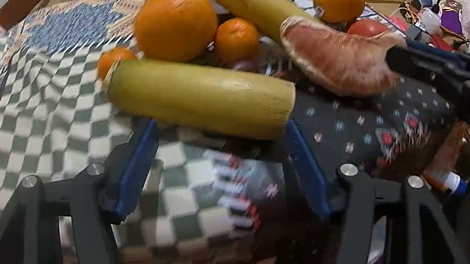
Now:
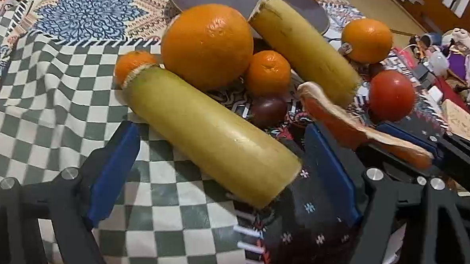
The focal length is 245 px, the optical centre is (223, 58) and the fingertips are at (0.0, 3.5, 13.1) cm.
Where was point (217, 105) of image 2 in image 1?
[197, 67]
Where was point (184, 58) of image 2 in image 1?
[152, 37]
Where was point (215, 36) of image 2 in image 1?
[175, 11]
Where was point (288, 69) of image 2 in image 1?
[255, 33]
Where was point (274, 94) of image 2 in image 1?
[243, 58]
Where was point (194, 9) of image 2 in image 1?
out of view
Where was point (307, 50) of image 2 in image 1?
[268, 10]
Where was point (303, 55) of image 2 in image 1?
[265, 16]
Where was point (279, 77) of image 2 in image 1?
[243, 39]
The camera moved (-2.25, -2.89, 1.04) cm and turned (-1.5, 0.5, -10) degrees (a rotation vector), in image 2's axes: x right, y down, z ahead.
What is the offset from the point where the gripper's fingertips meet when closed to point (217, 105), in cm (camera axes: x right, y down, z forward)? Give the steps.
In image 1: (197, 67)
Lens distortion: small
With the camera's turn undone = (197, 67) rotated by (1.5, -0.5, 10) degrees = (194, 56)
Disparity in y = 56 - 105 = -49 px
Pixels from centre = 56 - 58 = -2 px
Depth = (focal length * move down - pixels from centre * move ahead) / disparity = (245 * (-2.89) - (-2) * 1.04) / (-49) = (-708.05 - (-2.08)) / (-49) = -705.97 / (-49) = 14.4 cm
Right of the camera = (x - centre x) * depth / focal length = (217 - 223) * 14.4 / 245 = -0.4 cm
Down from the camera = (y - centre y) * depth / focal length = (105 - 58) * 14.4 / 245 = 2.8 cm
From the fingertips = (right, down, depth) - fingertips = (-0.4, 2.8, 14.4) - (0.0, 3.5, 13.1) = (-0.4, -0.7, 1.3) cm
Is that point where the fingertips would close? maybe
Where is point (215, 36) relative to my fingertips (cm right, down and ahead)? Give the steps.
In image 1: (175, 11)
Lens distortion: small
With the camera's turn undone = (175, 11) rotated by (1.5, -0.5, 10) degrees = (182, -4)
Disparity in y = -4 - 36 = -40 px
Pixels from centre = -4 - 58 = -62 px
Depth = (focal length * move down - pixels from centre * move ahead) / disparity = (245 * (-2.89) - (-62) * 1.04) / (-40) = (-708.05 - (-64.48)) / (-40) = -643.57 / (-40) = 16.1 cm
Right of the camera = (x - centre x) * depth / focal length = (215 - 223) * 16.1 / 245 = -0.5 cm
Down from the camera = (y - centre y) * depth / focal length = (36 - 58) * 16.1 / 245 = -1.4 cm
From the fingertips = (right, down, depth) - fingertips = (-0.5, -1.4, 16.1) - (0.0, 3.5, 13.1) = (-0.5, -4.9, 3.0) cm
Is that point where the fingertips would close? no
